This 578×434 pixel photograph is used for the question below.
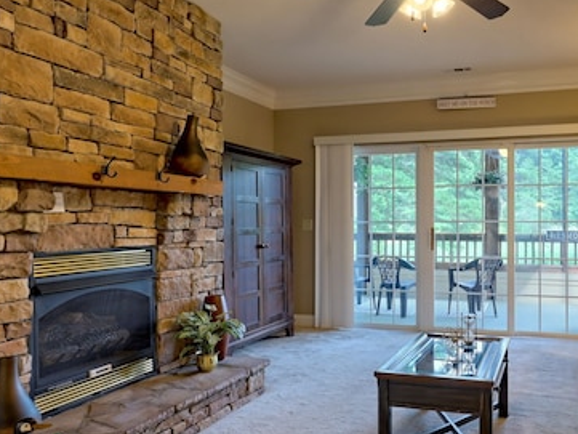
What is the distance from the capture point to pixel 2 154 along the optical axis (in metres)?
2.42

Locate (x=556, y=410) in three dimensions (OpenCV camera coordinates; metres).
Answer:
(1.66, 1.20, 3.15)

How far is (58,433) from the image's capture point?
2.57 m

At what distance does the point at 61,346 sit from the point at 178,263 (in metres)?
0.94

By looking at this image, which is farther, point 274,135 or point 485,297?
point 274,135

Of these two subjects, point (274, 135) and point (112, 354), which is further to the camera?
point (274, 135)

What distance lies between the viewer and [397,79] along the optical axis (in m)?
5.56

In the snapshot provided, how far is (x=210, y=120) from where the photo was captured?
4.12m

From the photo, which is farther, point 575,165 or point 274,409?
point 575,165

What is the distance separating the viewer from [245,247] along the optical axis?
193 inches

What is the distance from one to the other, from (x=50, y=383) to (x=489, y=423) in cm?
212

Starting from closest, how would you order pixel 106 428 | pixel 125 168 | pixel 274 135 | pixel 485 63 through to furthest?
pixel 106 428 < pixel 125 168 < pixel 485 63 < pixel 274 135

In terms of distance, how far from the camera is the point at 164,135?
363 cm

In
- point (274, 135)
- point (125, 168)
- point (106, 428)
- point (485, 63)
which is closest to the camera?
point (106, 428)

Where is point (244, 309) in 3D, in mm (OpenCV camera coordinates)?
(-374, 815, 4841)

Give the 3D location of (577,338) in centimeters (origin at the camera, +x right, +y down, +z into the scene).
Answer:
(282, 119, 499)

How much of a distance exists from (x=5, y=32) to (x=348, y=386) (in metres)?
2.87

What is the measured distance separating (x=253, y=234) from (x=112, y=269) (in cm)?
194

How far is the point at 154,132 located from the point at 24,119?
2.90 feet

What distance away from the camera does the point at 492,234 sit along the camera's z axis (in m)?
5.41

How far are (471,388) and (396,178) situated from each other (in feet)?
12.2

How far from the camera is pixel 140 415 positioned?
2.79 meters

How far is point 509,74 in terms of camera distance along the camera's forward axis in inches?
203
